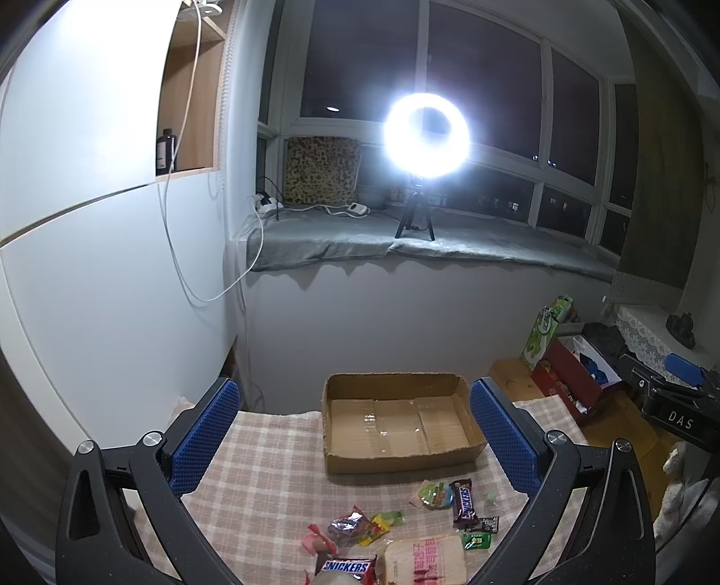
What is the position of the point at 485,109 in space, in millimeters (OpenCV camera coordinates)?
(760, -1107, 1202)

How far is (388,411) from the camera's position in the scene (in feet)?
1.57

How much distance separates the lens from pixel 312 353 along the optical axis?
917 millimetres

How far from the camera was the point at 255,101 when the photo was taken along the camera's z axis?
733mm

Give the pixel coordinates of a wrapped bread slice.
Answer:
(425,558)

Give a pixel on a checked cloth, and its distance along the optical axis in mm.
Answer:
(270, 473), 348 mm

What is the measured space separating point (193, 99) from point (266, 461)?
844mm

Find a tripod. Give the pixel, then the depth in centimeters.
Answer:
(417, 202), 82.8 centimeters

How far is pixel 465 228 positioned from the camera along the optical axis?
1.08 m

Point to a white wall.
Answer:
[90, 270]

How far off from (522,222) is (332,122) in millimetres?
1329

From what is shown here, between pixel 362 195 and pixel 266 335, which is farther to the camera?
pixel 362 195

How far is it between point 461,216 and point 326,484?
4.642 feet

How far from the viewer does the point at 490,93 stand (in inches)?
45.34

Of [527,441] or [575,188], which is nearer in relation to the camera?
[527,441]

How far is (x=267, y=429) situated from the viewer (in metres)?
0.42

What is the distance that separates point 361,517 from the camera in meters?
0.28

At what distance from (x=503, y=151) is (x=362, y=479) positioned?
1.74 meters

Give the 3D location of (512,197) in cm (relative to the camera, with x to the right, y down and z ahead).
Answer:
(99.7, -64.3, 146.2)

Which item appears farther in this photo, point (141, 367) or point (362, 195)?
point (362, 195)

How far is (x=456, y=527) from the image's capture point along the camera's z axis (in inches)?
10.86
